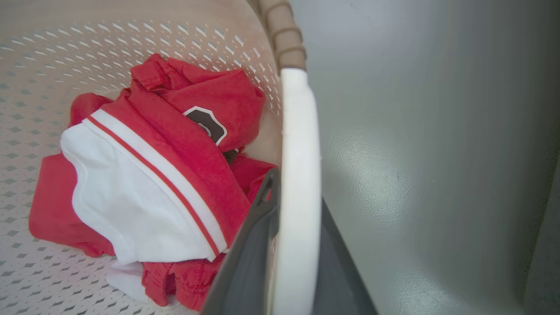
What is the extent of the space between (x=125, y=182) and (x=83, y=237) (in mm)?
87

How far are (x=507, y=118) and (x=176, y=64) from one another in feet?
0.935

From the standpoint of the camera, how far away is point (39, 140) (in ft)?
0.652

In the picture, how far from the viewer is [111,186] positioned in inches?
6.08

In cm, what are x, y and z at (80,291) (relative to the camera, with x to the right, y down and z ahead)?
(-15.9, 10.9, 16.3)

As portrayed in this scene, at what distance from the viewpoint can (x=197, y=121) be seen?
16.4 centimetres

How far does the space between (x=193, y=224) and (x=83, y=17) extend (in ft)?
0.512

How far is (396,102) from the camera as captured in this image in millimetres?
203

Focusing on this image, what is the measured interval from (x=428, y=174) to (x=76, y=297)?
31.0 cm

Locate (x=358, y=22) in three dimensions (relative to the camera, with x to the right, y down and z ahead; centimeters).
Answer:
(7.7, -13.1, 20.8)

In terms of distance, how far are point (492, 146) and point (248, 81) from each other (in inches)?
8.68

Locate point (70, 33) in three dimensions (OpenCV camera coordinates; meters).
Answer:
(-0.151, -0.088, 0.146)

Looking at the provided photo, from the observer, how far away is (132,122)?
0.519ft

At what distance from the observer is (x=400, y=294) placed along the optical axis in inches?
7.70

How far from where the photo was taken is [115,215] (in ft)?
0.526

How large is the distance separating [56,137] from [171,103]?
15.6 cm

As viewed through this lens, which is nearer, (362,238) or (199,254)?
(199,254)

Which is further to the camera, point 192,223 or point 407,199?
point 407,199

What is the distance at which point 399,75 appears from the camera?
20.3 centimetres

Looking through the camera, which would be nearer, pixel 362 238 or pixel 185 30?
pixel 185 30

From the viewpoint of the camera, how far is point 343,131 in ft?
0.682
